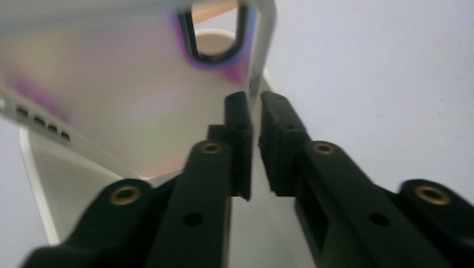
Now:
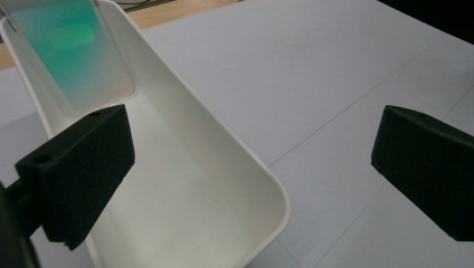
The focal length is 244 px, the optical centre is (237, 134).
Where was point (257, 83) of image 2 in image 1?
[432, 149]
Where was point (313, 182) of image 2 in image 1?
out of view
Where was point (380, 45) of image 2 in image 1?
out of view
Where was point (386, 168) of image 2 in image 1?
on the gripper
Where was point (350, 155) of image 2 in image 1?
out of view
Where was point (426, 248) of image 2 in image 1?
out of view
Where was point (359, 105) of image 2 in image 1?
out of view
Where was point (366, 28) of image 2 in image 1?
out of view
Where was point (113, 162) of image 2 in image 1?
on the gripper
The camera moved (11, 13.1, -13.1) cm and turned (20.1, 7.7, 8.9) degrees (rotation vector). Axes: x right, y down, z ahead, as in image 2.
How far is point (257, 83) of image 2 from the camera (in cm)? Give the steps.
In image 1: (432, 149)
Lens distortion: small
Corrected for the turn = (432, 149) rotated by (-20.1, -7.7, -8.9) degrees = (399, 206)
Shift in x = 399 - 257 = 142 px
Pixels from centre = 399 - 237 = 162 px
Depth = (focal length × move right - pixels from centre × move ahead) / shift = (244 × 11 - 162 × (-13.1)) / 142 = (2684 - (-2122.2)) / 142 = 4806.2 / 142 = 33.8 cm
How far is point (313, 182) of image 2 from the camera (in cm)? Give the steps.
In image 1: out of view, so can't triangulate
Depth ≈ 25.0 cm
